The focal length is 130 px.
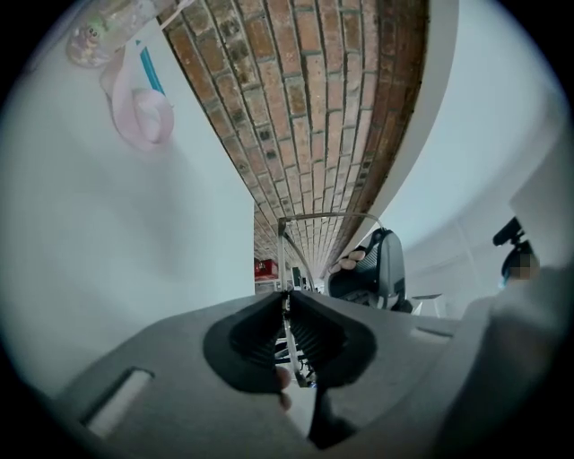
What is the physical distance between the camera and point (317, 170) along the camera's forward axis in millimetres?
565

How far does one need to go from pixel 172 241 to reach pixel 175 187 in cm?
9.9

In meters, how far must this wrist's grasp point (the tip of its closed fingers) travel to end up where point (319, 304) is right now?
0.038

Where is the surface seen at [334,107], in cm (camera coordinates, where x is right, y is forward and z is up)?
(15.1, 33.0, 38.4)

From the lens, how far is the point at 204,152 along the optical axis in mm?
299

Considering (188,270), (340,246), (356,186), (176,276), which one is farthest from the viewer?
(340,246)

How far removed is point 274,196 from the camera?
670 mm

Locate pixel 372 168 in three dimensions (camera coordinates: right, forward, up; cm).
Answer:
(43.1, 58.4, 30.5)

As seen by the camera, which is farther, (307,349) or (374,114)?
(374,114)

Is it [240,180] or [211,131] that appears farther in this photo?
[240,180]

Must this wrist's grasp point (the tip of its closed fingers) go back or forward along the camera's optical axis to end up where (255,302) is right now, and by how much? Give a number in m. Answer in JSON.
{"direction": "back", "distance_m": 0.035}

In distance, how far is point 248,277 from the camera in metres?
0.483

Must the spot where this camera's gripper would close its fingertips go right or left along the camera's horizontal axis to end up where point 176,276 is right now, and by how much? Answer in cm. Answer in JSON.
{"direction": "left", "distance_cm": 20.0}

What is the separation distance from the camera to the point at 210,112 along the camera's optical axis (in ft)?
0.953

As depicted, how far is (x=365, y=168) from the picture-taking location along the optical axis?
58.1 cm

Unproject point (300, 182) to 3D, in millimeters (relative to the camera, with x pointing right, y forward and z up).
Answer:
(61, 614, 217)

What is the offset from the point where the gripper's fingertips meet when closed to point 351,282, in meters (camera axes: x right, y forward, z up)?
(0.087, 0.071, -0.027)

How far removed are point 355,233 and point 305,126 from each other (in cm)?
113.7

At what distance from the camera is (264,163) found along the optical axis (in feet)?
1.607

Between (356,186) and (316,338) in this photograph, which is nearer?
(316,338)

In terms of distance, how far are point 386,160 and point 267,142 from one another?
0.566 meters

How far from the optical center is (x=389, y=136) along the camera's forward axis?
423 mm

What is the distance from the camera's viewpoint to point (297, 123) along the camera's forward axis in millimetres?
371

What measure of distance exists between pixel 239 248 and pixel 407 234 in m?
1.394

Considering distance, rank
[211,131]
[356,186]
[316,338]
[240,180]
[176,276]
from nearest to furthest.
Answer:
[316,338]
[176,276]
[211,131]
[240,180]
[356,186]

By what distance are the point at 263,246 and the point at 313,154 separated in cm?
87.9

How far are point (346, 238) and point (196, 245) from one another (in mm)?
1350
